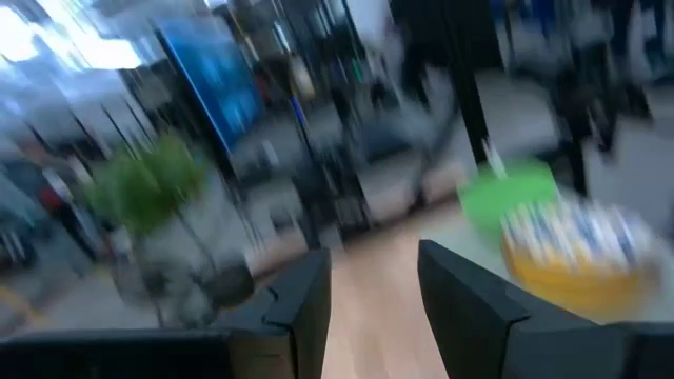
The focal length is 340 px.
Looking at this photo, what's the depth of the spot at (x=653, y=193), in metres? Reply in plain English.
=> Close to 1.3 m.
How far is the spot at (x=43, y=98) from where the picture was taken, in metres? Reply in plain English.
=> About 3.4 m from the camera.
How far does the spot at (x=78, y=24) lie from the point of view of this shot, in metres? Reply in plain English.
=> Maybe 3.2 m.
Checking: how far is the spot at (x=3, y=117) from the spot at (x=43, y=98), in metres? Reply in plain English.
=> About 0.5 m.
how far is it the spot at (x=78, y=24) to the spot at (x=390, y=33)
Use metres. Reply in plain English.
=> roughly 2.9 m
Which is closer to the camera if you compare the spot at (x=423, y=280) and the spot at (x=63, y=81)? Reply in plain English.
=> Looks like the spot at (x=423, y=280).
